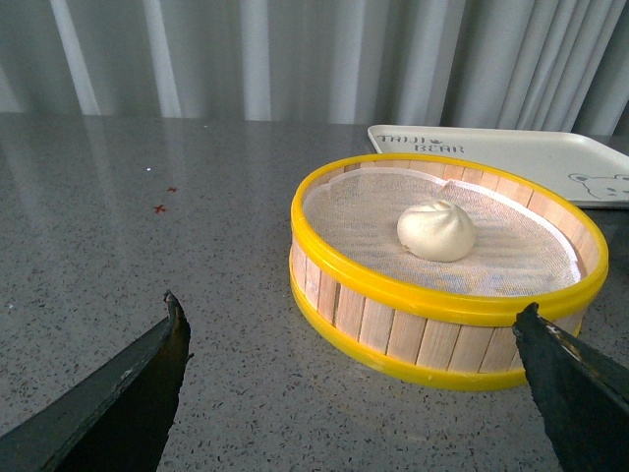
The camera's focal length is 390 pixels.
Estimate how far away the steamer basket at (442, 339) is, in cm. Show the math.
Actual size ≈ 17.6 cm
Edges: (293, 239), (587, 304)
Size in pixels = √((587 - 293)² + (304 - 239)²) = 301 px
Distance from the camera = focal length · actual size / size in pixels = 390 · 17.6 / 301 = 22.8 cm
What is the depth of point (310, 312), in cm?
26.4
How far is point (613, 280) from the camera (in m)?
0.333
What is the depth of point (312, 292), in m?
0.255
